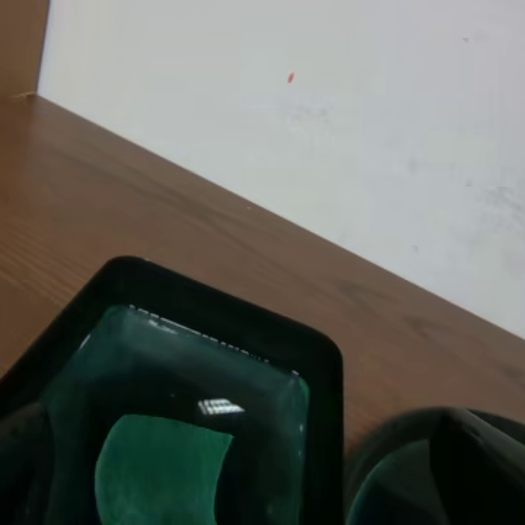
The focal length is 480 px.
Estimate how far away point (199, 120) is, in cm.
64.7
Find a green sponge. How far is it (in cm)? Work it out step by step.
Pixel: (158, 468)
Endpoints: (96, 463), (216, 488)
Span in pixels = √((216 − 96)² + (488 − 463)²) = 123 px
Actual span ≈ 6.3 cm
Depth = focal length × actual span / span in pixels = 480 × 6.3 / 123 = 24.6 cm
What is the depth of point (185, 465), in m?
0.251
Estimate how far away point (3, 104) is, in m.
0.647
